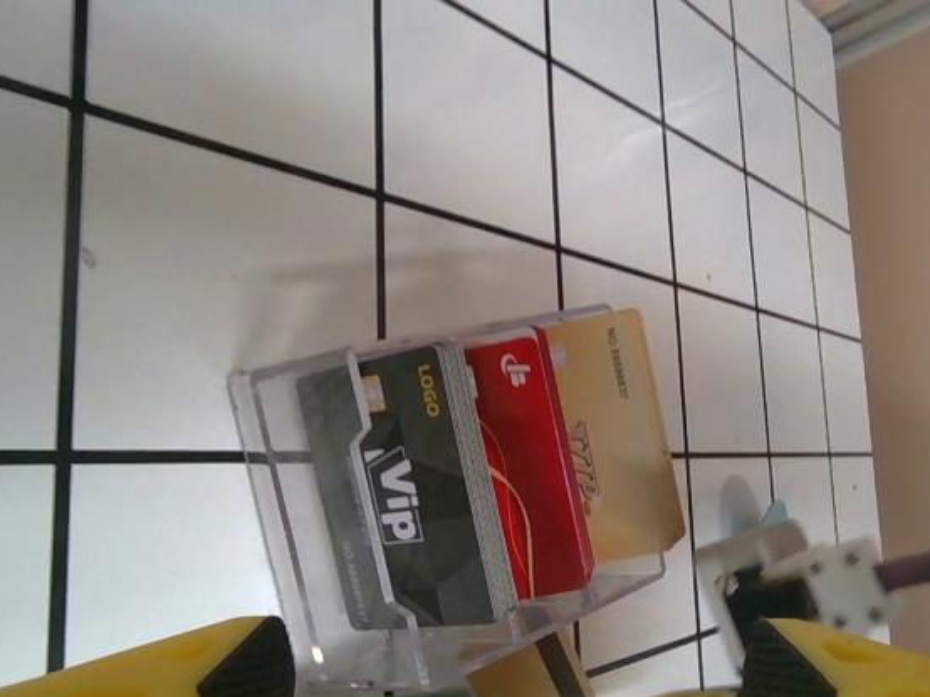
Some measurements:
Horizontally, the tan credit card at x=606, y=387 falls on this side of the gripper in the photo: right
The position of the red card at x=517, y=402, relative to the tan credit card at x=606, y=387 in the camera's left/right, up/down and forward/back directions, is 31 millimetres to the left, 5 millimetres down and 13 millimetres back.
